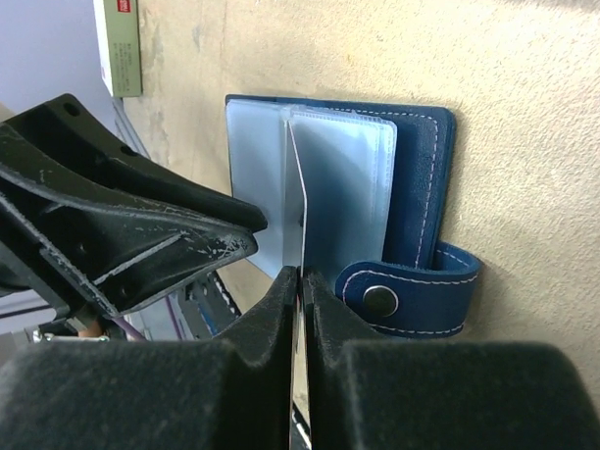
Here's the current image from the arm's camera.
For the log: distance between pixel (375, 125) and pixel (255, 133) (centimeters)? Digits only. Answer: 9.1
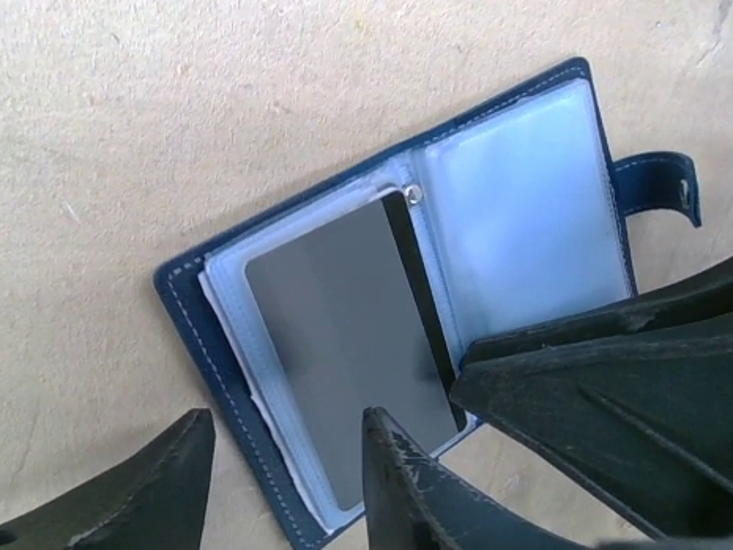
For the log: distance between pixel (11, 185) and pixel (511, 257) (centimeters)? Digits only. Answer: 14.3
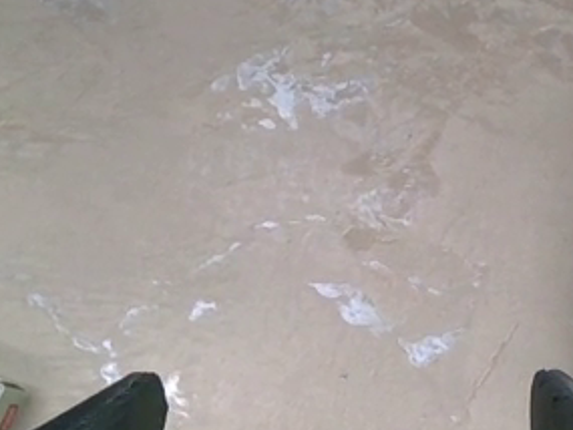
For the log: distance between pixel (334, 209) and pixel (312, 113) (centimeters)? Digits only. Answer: 5.2
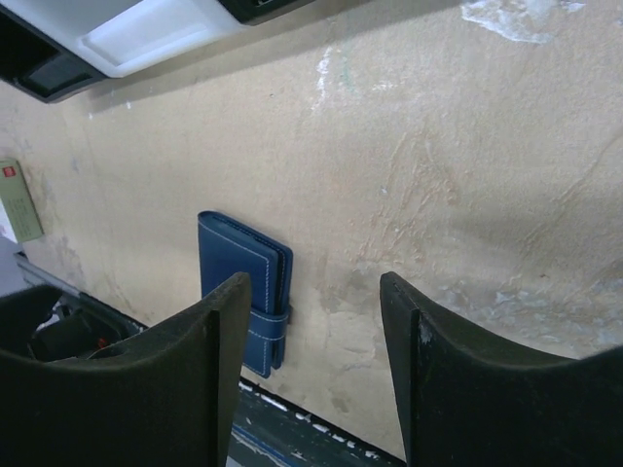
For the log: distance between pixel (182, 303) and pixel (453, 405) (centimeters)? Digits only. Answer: 32.4
